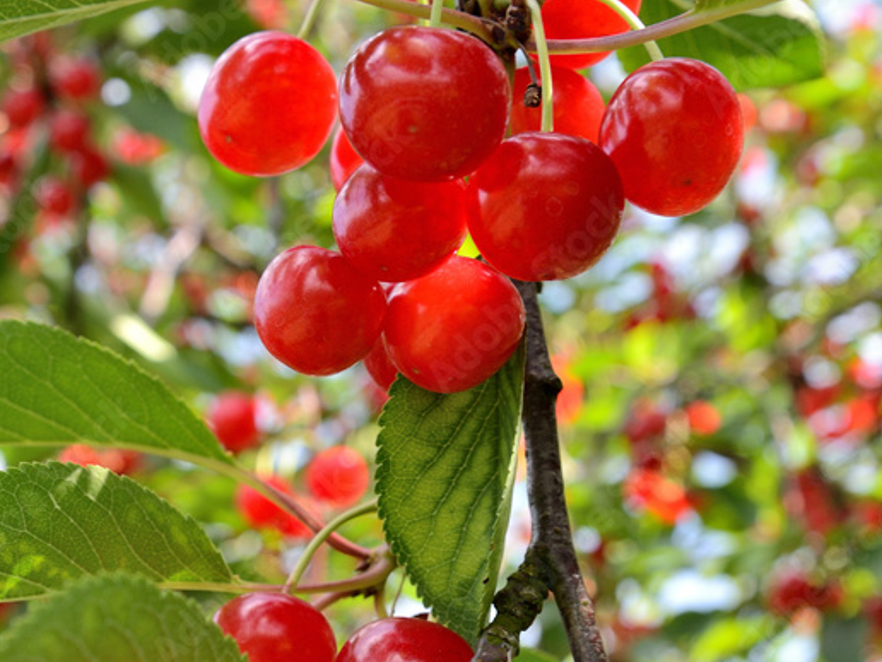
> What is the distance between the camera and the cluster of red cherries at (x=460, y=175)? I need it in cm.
21.4 cm.
